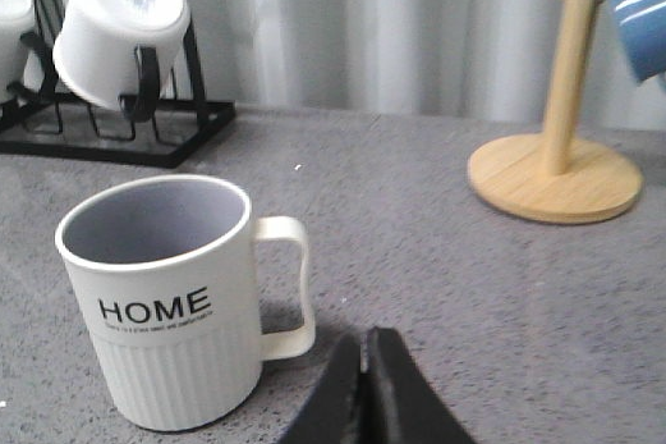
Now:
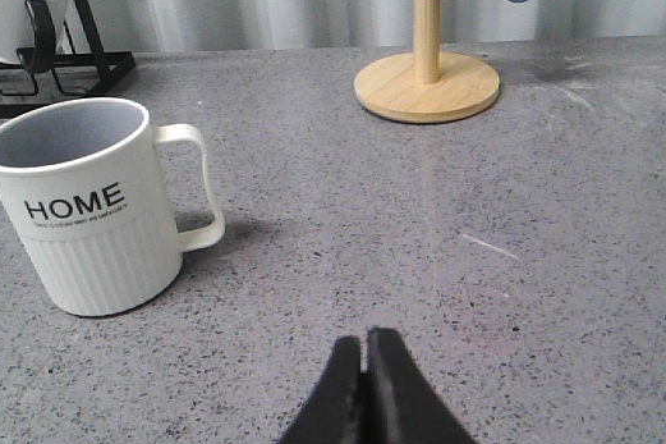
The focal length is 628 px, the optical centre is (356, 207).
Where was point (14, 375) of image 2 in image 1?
out of view
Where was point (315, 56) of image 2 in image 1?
[424, 125]
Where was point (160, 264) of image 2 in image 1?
[238, 377]
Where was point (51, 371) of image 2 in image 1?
out of view
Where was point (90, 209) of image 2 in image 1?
[170, 315]
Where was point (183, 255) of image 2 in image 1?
[264, 364]
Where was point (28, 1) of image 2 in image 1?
[138, 49]
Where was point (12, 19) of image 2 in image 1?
[119, 65]
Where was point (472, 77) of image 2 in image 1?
[607, 172]
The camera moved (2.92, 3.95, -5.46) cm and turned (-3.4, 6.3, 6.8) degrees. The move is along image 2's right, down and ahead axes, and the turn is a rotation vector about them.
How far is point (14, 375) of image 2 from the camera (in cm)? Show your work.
Match in image 1: out of view, so can't triangulate
Depth ≈ 31.6 cm
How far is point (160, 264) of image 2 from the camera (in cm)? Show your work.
Match in image 1: (238, 377)
Lens distortion: small
With the camera's turn undone = (238, 377) rotated by (3.4, -6.3, -6.8) degrees = (186, 358)
Disparity in y = 358 - 264 = 94 px
Pixels from centre = 358 - 207 = 151 px
Depth = (focal length · move down - pixels from centre · move ahead) / disparity = (628 · 3.95 - 151 · (-5.46)) / 94 = (2480.6 - (-824.46)) / 94 = 3305.06 / 94 = 35.2 cm
